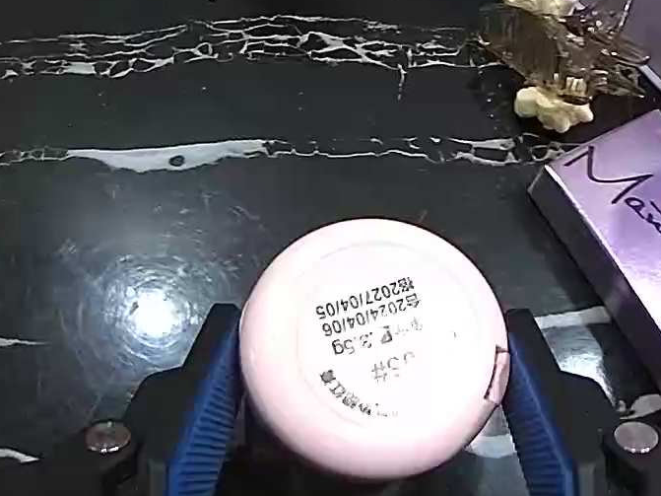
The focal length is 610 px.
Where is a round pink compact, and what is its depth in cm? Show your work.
Location: (375, 348)
Edge pixels: (263, 275), (484, 423)
Apparent size = sqrt((484 - 263)^2 + (423 - 275)^2) = 266 px
Physical size ≈ 4.7 cm
Distance from the camera = focal length * physical size / apparent size = 610 * 4.7 / 266 = 10.8 cm
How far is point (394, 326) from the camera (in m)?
0.103
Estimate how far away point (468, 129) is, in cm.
18.2
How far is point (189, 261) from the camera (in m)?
0.150
